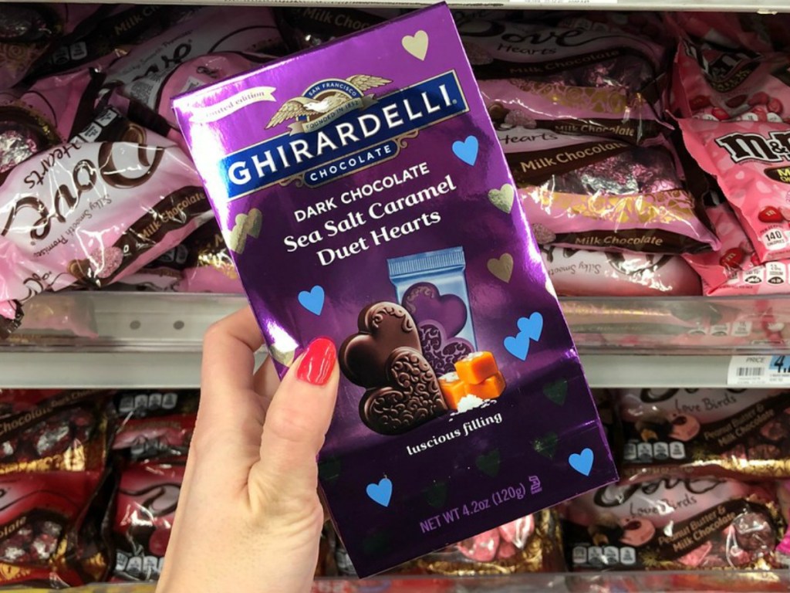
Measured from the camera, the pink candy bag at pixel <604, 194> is 63.6 cm away.
